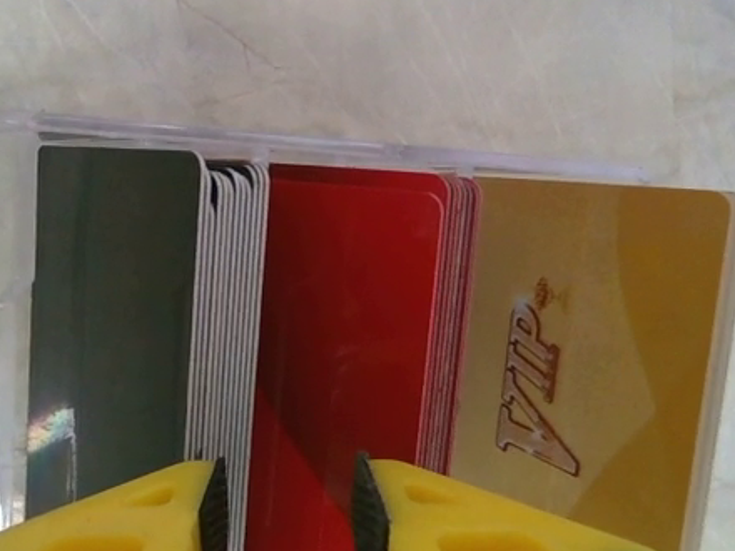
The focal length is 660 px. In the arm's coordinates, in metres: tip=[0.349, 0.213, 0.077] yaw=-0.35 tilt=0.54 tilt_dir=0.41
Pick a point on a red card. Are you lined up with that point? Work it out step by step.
Red card: pixel (344, 346)
Going straight down, the gripper lands at: (259, 463)
Gap right in the picture ~ 0.012 m
Gap up in the picture ~ 0.018 m
Picture right, in the arm's axes = (cos(yaw), sin(yaw)) = (cos(-0.35), sin(-0.35)) = (0.939, -0.343)
Picture up, in the arm's axes = (-sin(yaw), cos(yaw)) = (0.343, 0.939)
Move = gap right * picture right + gap up * picture up = 0.012 * (0.939, -0.343) + 0.018 * (0.343, 0.939) = (0.017, 0.013) m
Goal = tip + move = (0.349, 0.213) + (0.017, 0.013) = (0.366, 0.226) m
Distance to move = sqrt(0.017**2 + 0.013**2) = 0.021 m
Lined up (within 0.02 m)? 0.021 >= 0.02, so no
